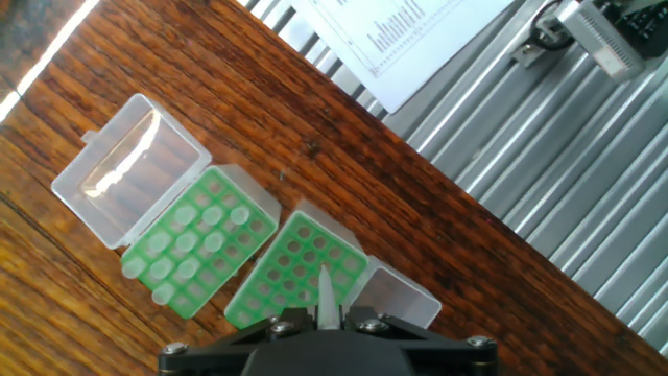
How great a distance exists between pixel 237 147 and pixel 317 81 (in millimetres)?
124

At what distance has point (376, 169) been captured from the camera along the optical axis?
576 mm

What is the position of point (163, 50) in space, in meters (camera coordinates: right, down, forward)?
(-0.202, -0.155, 0.550)

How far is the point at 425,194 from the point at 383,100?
0.126 m

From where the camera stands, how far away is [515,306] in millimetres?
600

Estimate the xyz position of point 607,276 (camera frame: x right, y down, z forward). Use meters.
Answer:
(0.344, 0.117, 0.602)

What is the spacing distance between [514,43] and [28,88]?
573mm

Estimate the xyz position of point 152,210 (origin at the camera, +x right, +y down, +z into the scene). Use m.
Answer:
(-0.177, 0.026, 0.454)

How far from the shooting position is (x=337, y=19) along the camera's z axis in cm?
55.4

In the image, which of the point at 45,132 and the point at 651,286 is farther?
the point at 651,286

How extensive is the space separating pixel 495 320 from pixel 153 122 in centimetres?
48.2

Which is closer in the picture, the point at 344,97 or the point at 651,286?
the point at 344,97

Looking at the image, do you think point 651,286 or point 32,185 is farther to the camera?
point 651,286

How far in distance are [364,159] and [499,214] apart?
183mm

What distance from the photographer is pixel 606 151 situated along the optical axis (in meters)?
0.587

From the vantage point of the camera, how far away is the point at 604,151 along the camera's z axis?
1.927 feet

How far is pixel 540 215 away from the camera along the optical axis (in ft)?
1.945

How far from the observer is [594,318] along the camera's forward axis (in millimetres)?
607

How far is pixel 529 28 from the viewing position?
56.5cm

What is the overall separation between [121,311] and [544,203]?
0.539 meters

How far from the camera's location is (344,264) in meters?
0.448
